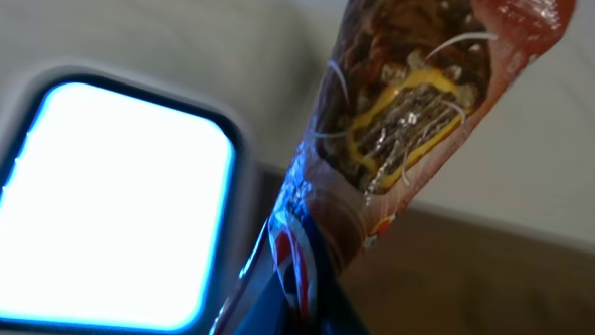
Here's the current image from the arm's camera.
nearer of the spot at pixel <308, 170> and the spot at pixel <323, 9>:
The spot at pixel <308, 170>.
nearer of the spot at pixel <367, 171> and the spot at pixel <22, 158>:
The spot at pixel <367, 171>.
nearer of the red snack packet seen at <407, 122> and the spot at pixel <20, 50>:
The red snack packet seen at <407, 122>.
